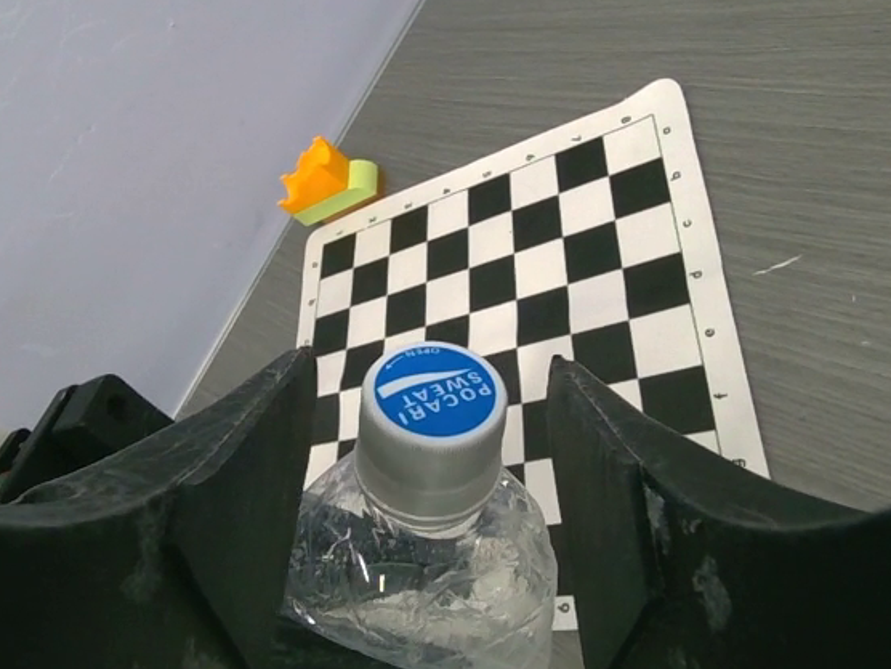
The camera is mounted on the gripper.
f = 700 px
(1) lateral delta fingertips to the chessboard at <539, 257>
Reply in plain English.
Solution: The side-to-side move that centers the gripper on the chessboard at <539, 257> is 68 mm to the right.
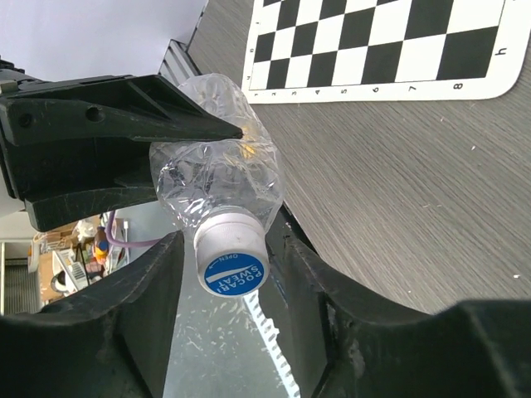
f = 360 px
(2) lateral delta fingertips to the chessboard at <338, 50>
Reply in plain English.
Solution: The side-to-side move that centers the gripper on the chessboard at <338, 50> is 106 mm to the right.
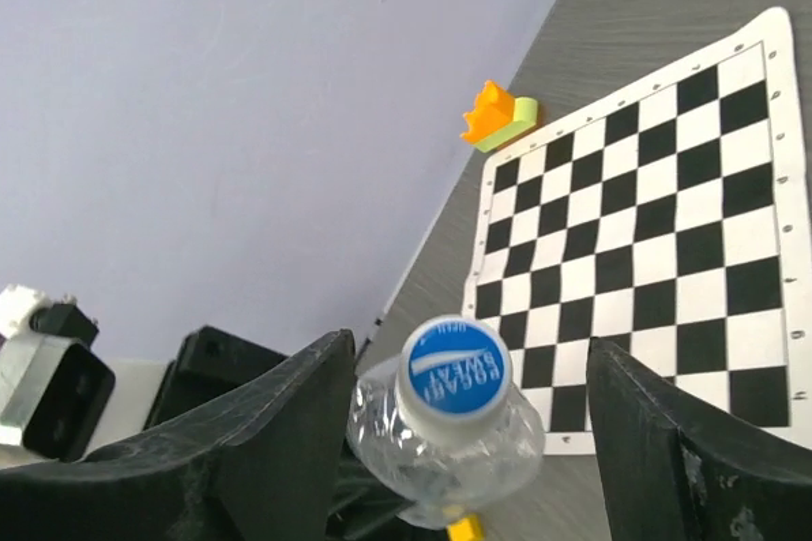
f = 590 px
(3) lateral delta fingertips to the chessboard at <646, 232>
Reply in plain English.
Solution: The side-to-side move that centers the gripper on the chessboard at <646, 232> is 135 mm to the right.
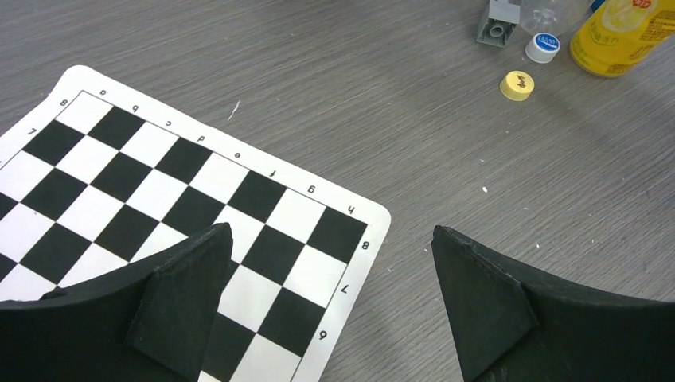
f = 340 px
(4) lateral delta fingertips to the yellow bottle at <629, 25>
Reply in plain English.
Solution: The side-to-side move that centers the gripper on the yellow bottle at <629, 25> is 273 mm to the right.
